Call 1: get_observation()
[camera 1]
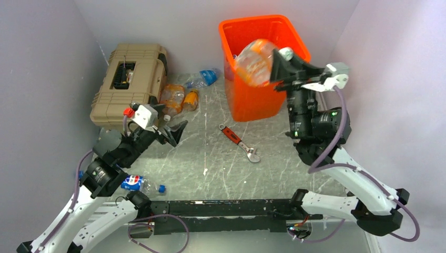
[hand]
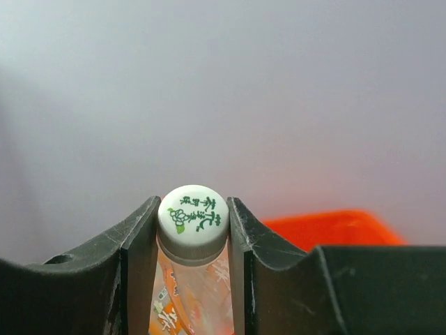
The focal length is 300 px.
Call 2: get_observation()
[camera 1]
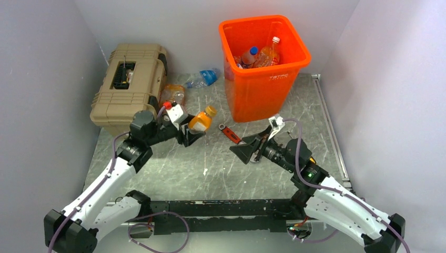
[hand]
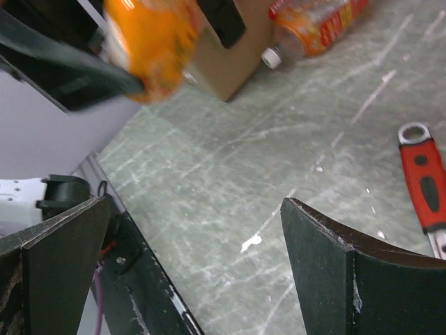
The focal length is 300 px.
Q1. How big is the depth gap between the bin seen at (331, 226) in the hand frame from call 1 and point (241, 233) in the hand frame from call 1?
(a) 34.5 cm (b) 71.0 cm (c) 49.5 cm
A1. (c)

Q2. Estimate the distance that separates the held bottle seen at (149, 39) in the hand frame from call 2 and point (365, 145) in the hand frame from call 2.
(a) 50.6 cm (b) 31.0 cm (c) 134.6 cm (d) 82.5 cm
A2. (b)

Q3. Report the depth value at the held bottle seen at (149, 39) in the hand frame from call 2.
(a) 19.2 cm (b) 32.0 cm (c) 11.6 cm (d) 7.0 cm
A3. (a)

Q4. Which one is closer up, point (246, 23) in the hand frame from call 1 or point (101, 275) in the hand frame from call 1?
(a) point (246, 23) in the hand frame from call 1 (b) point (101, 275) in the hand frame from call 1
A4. (b)

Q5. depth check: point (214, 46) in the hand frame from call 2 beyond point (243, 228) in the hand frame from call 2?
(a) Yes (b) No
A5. (a)

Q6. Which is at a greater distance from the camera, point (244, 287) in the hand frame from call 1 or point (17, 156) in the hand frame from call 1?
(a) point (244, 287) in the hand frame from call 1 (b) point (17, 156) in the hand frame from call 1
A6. (b)

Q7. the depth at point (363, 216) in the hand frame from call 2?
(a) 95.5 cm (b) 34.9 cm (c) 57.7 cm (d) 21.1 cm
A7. (b)

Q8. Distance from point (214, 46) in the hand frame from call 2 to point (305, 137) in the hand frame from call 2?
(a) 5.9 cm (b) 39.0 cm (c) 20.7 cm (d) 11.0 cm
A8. (c)

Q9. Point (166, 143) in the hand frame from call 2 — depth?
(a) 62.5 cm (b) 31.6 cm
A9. (a)

